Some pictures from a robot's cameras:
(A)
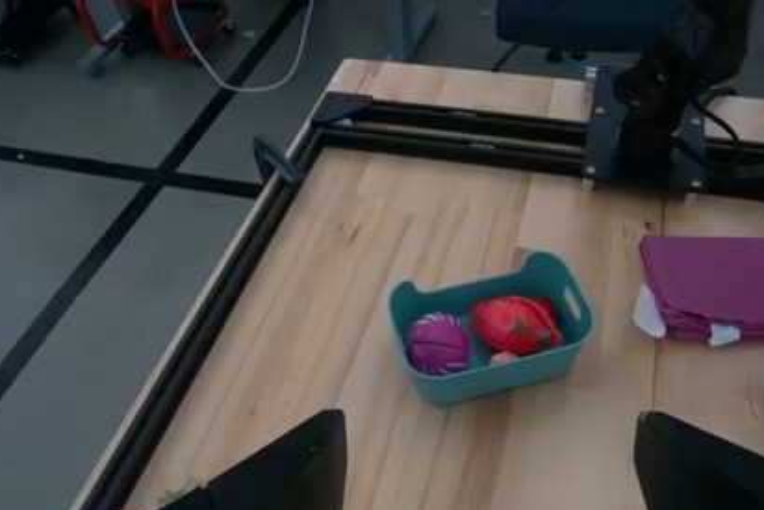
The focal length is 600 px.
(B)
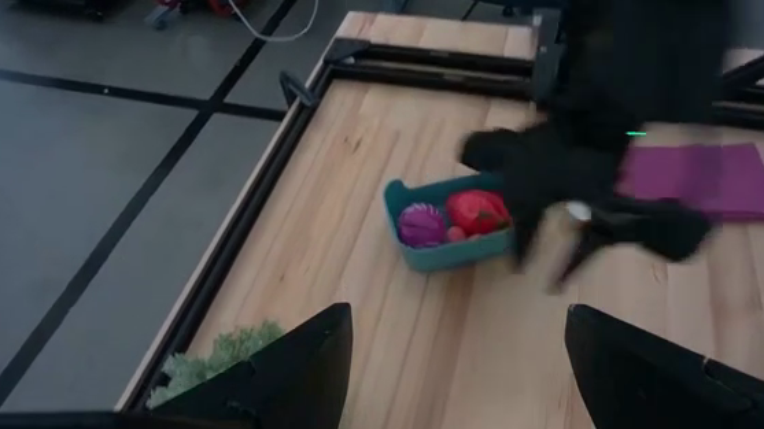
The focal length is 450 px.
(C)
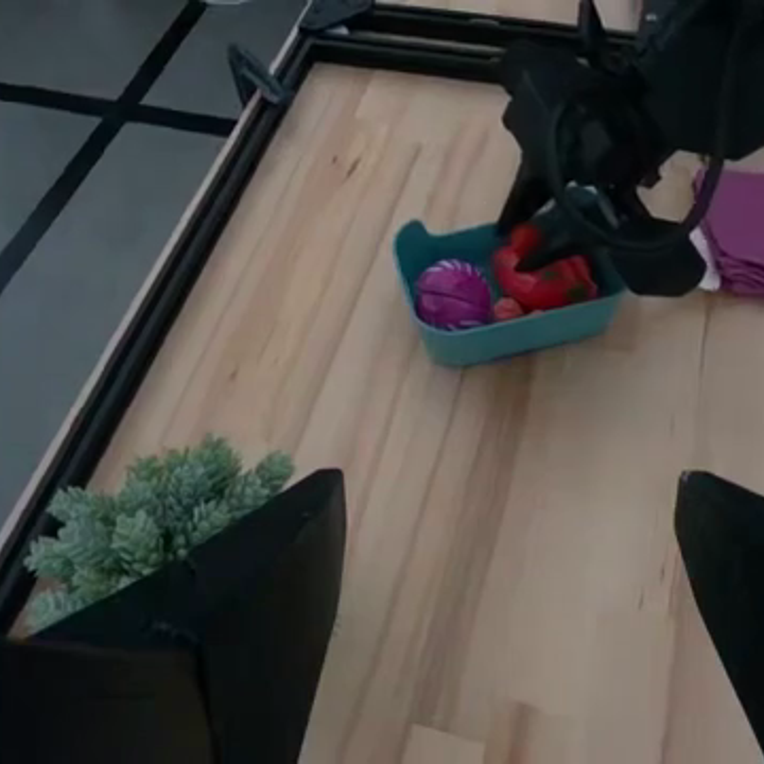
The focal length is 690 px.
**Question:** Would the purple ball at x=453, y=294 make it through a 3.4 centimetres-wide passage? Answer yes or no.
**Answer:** no

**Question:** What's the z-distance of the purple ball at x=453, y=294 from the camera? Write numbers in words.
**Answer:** forty-six centimetres

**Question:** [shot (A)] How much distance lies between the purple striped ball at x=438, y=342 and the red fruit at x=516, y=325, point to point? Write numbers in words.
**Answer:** six centimetres

